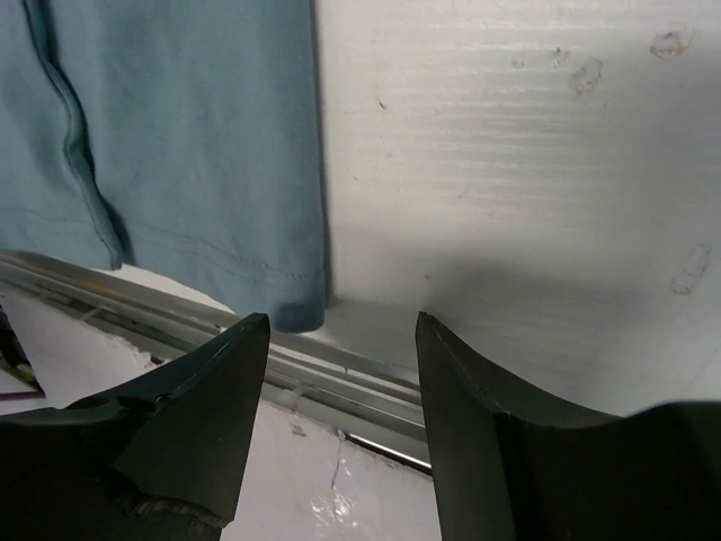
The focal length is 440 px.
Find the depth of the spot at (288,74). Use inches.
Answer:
Looks like 4.8 inches.
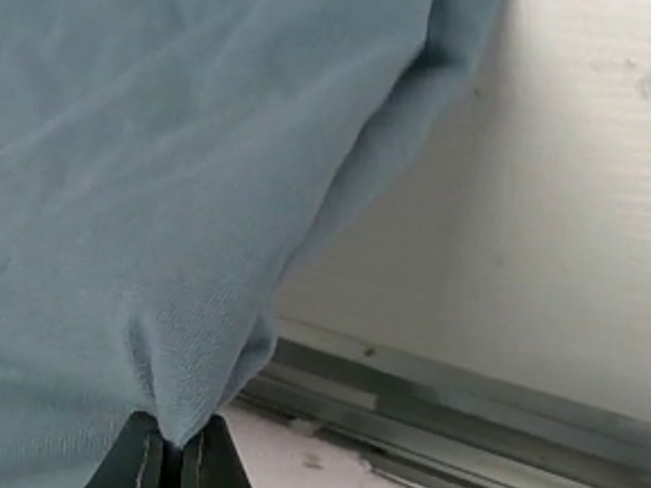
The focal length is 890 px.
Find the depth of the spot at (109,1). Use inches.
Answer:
Looks like 11.3 inches.
